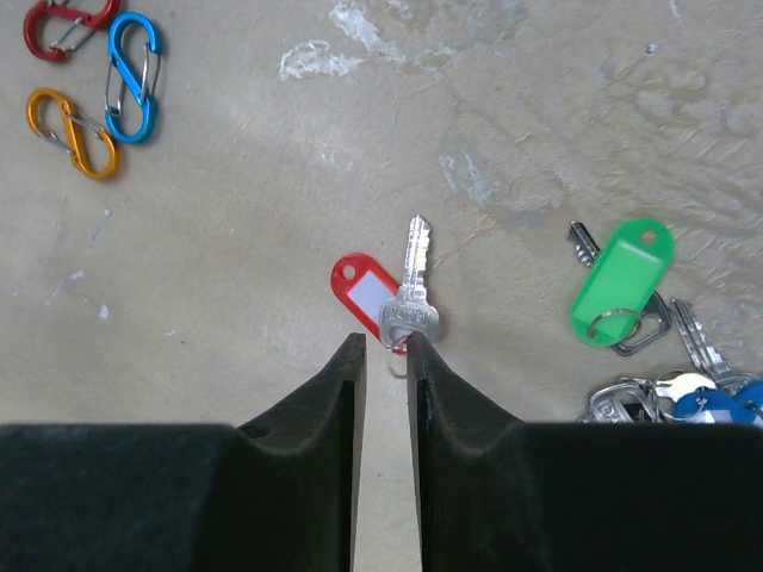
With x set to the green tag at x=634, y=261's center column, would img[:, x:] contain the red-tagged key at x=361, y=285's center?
No.
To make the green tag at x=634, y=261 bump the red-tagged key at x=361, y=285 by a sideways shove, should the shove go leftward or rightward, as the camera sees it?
Leftward.
